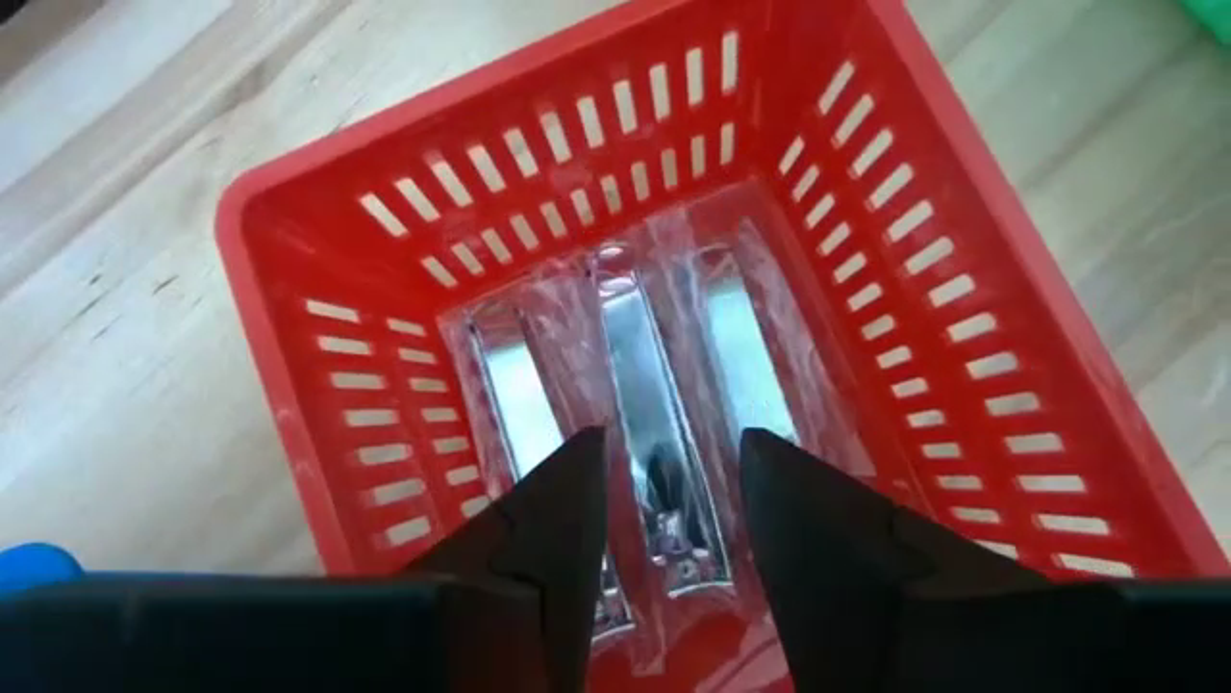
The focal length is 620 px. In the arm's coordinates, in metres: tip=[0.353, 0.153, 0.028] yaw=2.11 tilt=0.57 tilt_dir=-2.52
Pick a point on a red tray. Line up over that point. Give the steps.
Red tray: at (922, 289)
Where the gripper would land: (675, 465)
Offset right in the image ≈ 0.045 m
Offset up in the image ≈ 0.030 m
Image right, in the arm's axes = (cos(yaw), sin(yaw)) = (cos(2.11), sin(2.11)) = (-0.513, 0.858)
Image up, in the arm's axes = (-sin(yaw), cos(yaw)) = (-0.858, -0.513)
Move = offset right * image right + offset up * image up = 0.045 * (-0.513, 0.858) + 0.030 * (-0.858, -0.513) = (-0.049, 0.023) m
Target = tip + move = (0.353, 0.153) + (-0.049, 0.023) = (0.304, 0.176) m
Distance to move = sqrt((-0.049)^2 + 0.023^2) = 0.054 m
Lined up before moving (within 0.02 m)? 0.054 >= 0.02, so no
